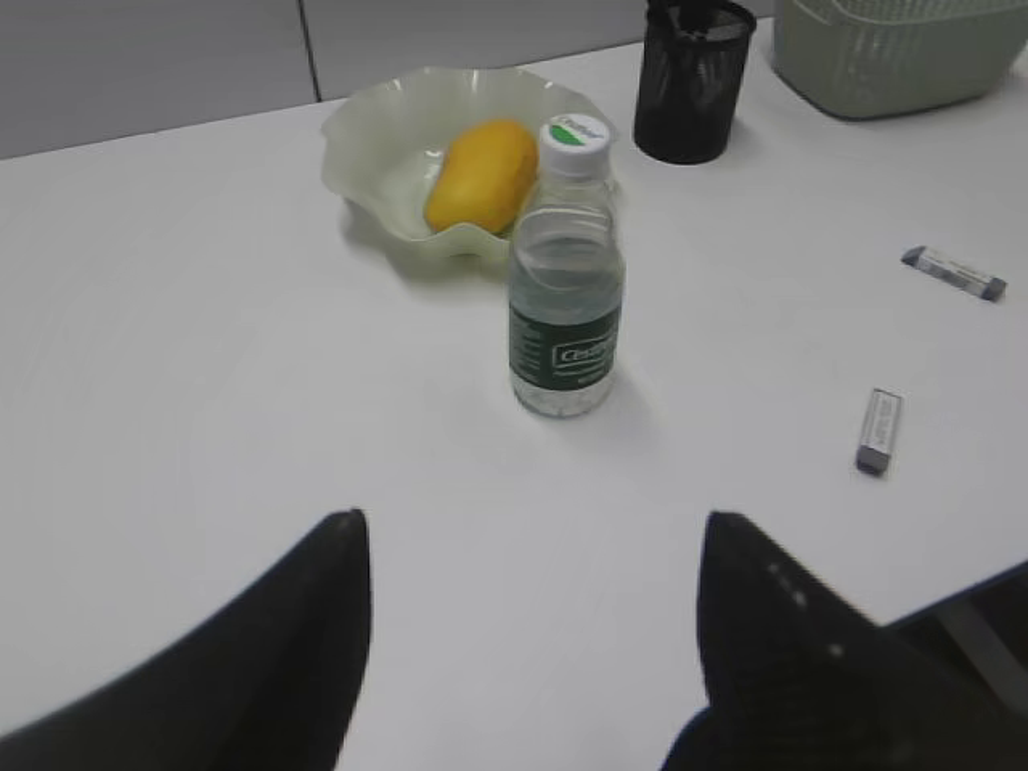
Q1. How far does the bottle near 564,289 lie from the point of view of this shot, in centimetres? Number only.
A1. 37.7

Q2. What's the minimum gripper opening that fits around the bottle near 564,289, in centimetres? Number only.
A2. 5.5

